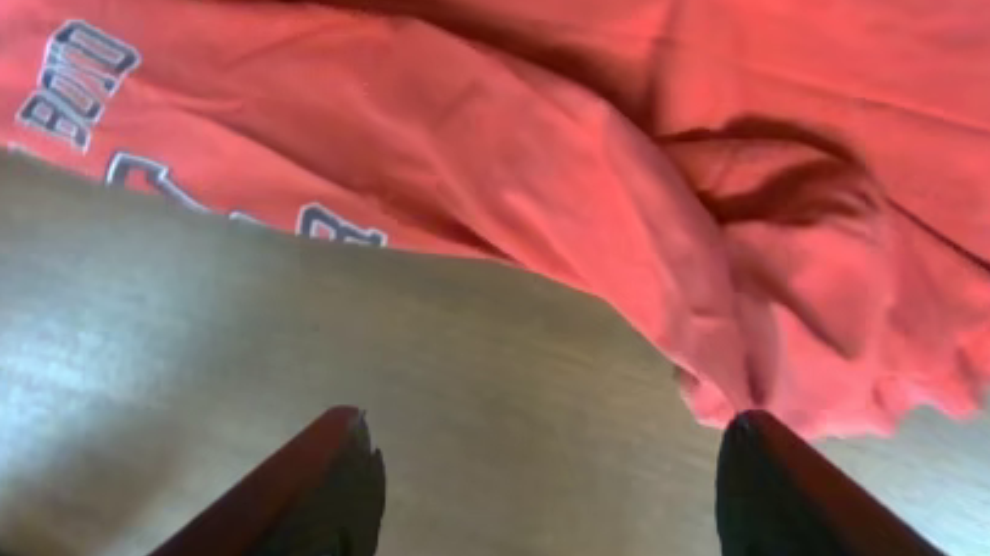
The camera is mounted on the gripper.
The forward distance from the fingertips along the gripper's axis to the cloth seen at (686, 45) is 30.0 centimeters.
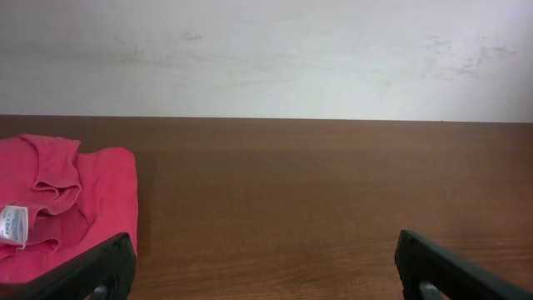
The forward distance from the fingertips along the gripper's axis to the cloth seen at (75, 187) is 18.8 centimeters.
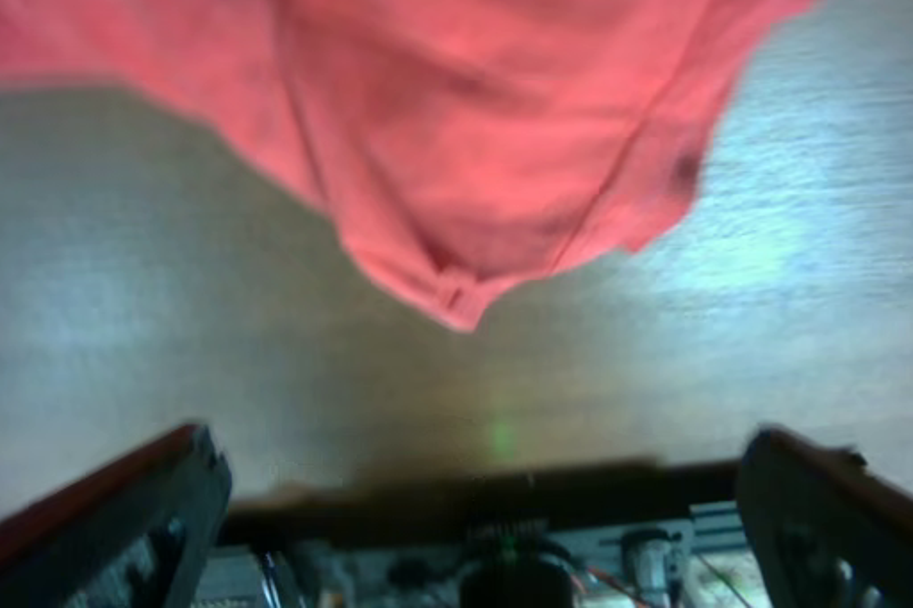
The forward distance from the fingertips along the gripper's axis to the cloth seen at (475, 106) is 10.8 centimeters.
